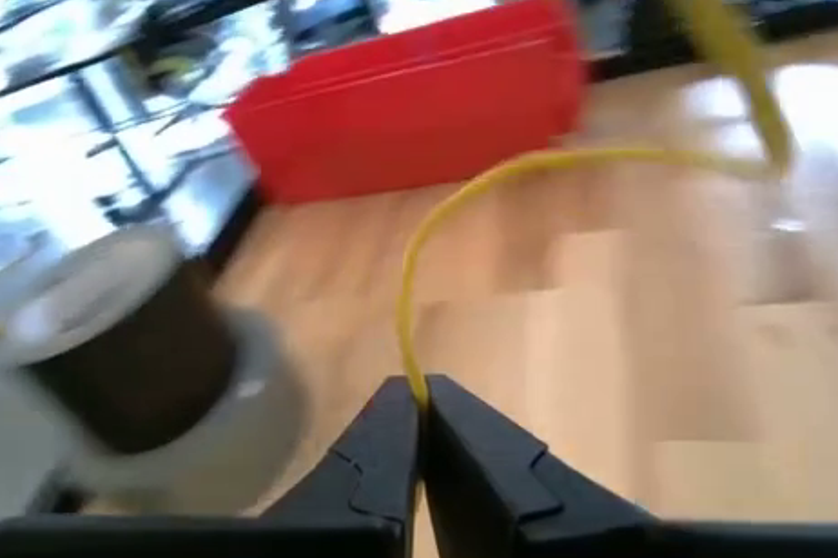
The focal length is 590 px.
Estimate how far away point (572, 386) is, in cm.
30.1
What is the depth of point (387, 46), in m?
0.520
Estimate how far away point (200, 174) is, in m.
3.114
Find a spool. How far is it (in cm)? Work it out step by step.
Pixel: (120, 339)
Endpoints: (62, 406), (198, 273)
Span in pixels = sqrt((198 - 62)^2 + (406 - 273)^2) = 190 px
True span ≈ 9.1 cm
Depth = focal length * true span / span in pixels = 590 * 9.1 / 190 = 28.3 cm
